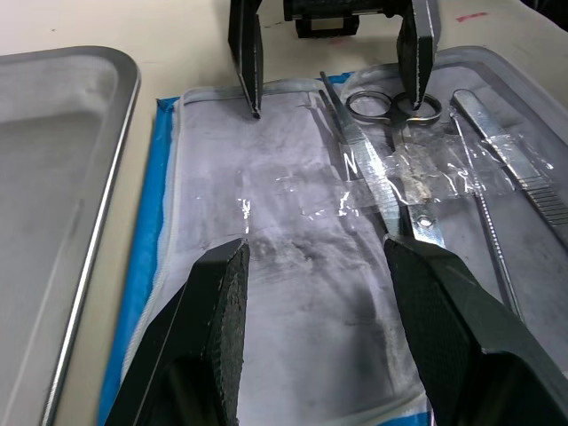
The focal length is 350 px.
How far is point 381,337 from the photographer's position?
0.330ft

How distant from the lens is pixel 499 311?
6.1cm

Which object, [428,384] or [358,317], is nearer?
[428,384]

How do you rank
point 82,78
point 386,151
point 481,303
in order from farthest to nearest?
point 82,78
point 386,151
point 481,303

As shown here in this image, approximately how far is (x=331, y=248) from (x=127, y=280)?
70 mm

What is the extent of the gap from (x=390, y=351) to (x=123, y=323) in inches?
3.15

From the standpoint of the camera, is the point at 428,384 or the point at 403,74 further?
the point at 403,74

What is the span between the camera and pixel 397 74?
183 millimetres

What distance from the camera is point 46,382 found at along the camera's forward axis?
103mm

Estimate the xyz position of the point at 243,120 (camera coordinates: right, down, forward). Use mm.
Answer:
(-19, -43, 162)

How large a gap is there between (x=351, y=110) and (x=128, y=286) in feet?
0.406

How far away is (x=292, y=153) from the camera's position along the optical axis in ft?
0.484

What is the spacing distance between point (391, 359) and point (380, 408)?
0.52 inches

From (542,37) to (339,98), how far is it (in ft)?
0.427

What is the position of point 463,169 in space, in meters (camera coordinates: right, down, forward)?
(0.071, -0.017, 0.138)

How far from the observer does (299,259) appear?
4.55 inches

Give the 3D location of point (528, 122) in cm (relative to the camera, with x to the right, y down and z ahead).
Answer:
(10.7, -4.0, 15.2)

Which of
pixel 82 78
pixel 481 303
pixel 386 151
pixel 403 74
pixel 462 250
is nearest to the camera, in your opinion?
pixel 481 303

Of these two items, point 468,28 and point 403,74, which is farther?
point 468,28

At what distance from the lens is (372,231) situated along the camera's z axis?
0.406ft

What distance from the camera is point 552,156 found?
0.453 feet

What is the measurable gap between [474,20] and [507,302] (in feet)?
0.644

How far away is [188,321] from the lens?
0.062m
